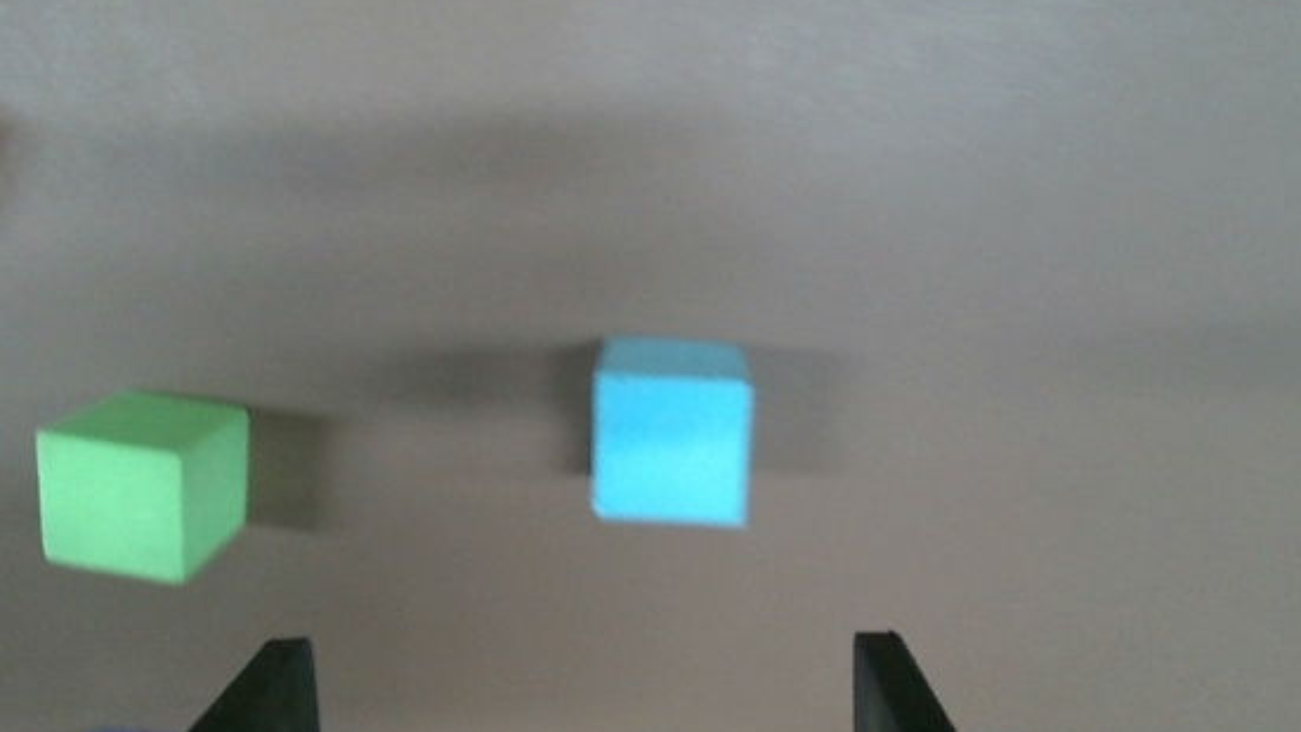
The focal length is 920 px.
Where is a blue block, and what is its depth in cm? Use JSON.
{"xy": [671, 397], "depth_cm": 35.1}
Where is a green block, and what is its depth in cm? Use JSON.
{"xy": [140, 473], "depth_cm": 37.1}
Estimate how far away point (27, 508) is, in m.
0.446
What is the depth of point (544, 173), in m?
0.396
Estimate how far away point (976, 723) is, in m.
0.447
